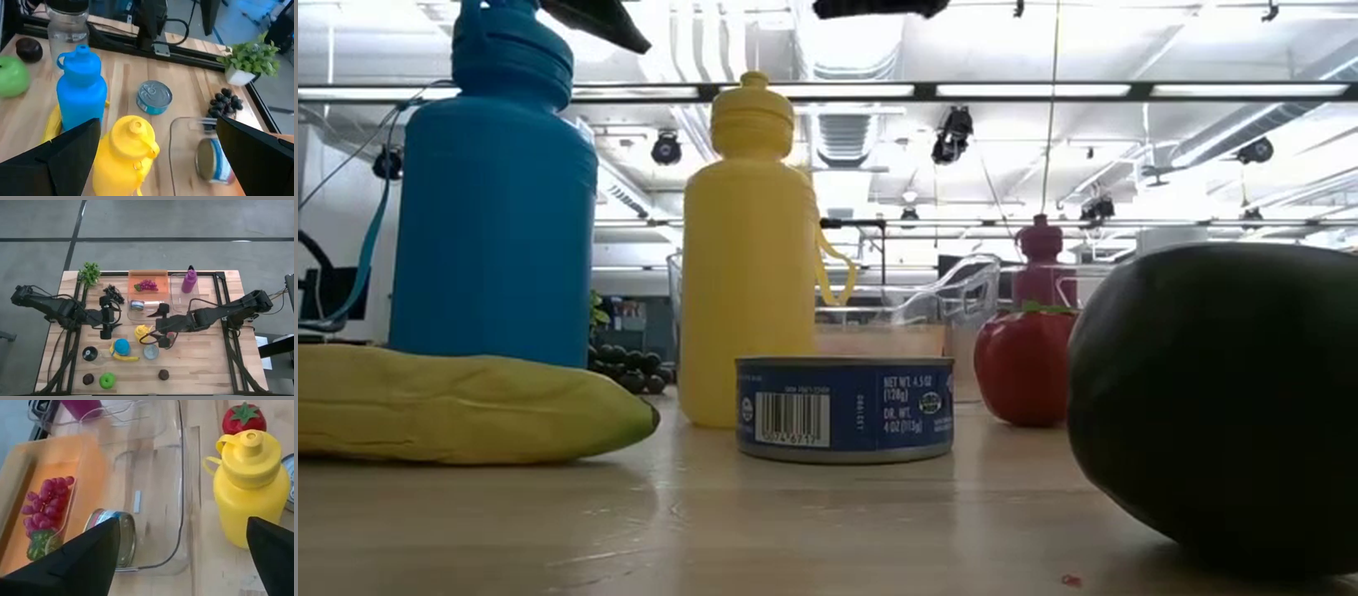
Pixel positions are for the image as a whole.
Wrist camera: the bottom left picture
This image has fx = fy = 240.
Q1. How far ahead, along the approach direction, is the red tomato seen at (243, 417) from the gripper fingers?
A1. 28cm.

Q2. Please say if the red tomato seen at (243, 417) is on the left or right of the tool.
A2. Right.

